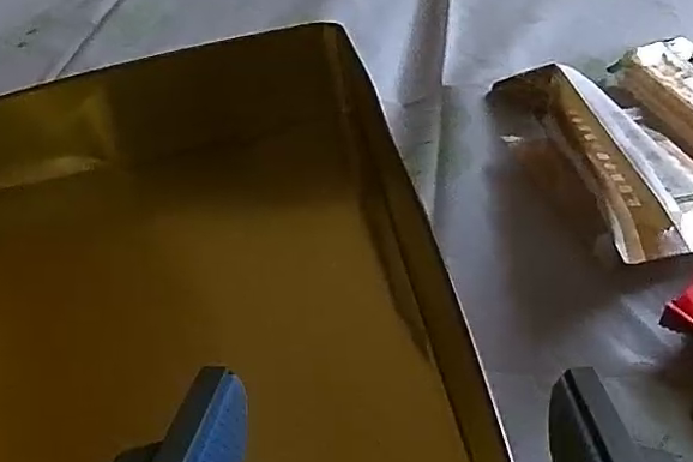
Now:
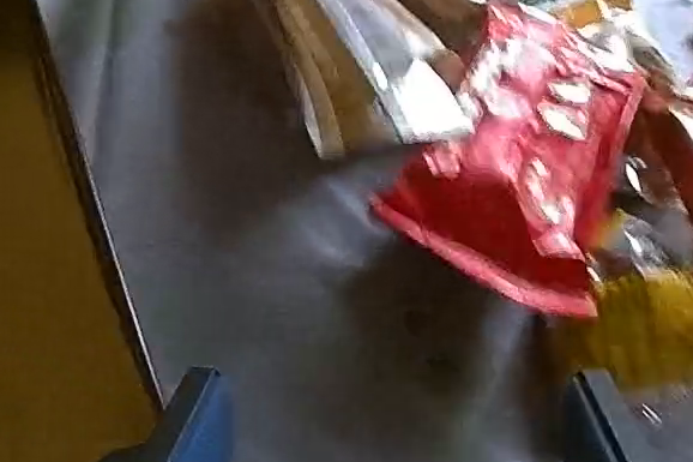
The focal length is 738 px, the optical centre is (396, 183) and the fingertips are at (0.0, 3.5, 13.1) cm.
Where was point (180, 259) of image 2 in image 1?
[508, 359]
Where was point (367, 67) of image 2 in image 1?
[663, 199]
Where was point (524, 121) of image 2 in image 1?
out of view
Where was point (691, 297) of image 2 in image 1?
out of view
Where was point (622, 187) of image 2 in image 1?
out of view
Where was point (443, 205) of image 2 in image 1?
out of view
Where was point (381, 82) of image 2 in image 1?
[675, 211]
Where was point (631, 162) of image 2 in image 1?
out of view
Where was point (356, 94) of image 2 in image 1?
[654, 219]
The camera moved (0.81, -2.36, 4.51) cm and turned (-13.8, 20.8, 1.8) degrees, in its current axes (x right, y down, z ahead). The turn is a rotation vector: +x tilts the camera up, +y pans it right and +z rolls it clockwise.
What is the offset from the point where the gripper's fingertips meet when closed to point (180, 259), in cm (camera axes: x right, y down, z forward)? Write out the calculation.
Same point in image 1: (508, 359)
Lens distortion: small
Corrected for the turn = (508, 359) rotated by (13.8, -20.8, -1.8) degrees = (239, 178)
Shift in y = 178 − 259 = -81 px
Pixels from centre = 178 − 183 = -5 px
Depth = (focal length × move down − pixels from centre × move ahead) / shift = (738 × (-2.36) − (-5) × 4.51) / (-81) = (-1741.68 − (-22.55)) / (-81) = -1719.13 / (-81) = 21.2 cm
Right of the camera ≈ -6.4 cm
Down from the camera ≈ 2.3 cm
Offset = (right, down, depth) − fingertips = (-6.4, 2.3, 21.2) − (0.0, 3.5, 13.1) = (-6.4, -1.2, 8.1) cm
Would the fingertips close on that exact spot? no
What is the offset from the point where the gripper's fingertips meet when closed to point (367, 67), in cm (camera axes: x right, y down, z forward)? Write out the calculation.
Same point in image 1: (663, 199)
Lens distortion: small
Corrected for the turn = (663, 199) rotated by (13.8, -20.8, -1.8) degrees = (384, 17)
Shift in y = 17 − 67 = -50 px
Pixels from centre = 17 − 183 = -166 px
Depth = (focal length × move down − pixels from centre × move ahead) / shift = (738 × (-2.36) − (-166) × 4.51) / (-50) = (-1741.68 − (-748.66)) / (-50) = -993.02 / (-50) = 19.9 cm
Right of the camera = (x − centre x) × depth / focal length = (367 − 396) × 19.9 / 738 = -0.8 cm
Down from the camera = (y − centre y) × depth / focal length = (67 − 183) × 19.9 / 738 = -3.1 cm
Offset = (right, down, depth) − fingertips = (-0.8, -3.1, 19.9) − (0.0, 3.5, 13.1) = (-0.8, -6.6, 6.8) cm
Would the fingertips close on that exact spot? no
